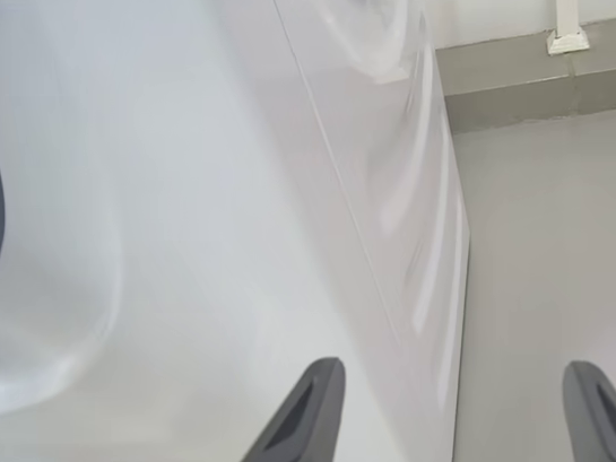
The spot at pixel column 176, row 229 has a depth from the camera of 11 in.
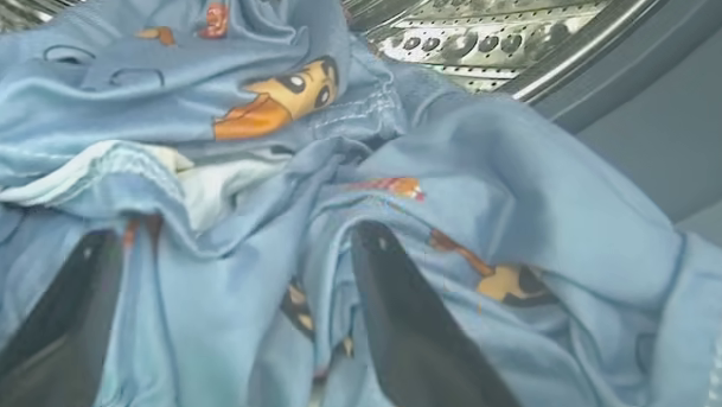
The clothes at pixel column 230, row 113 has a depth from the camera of 6 in.
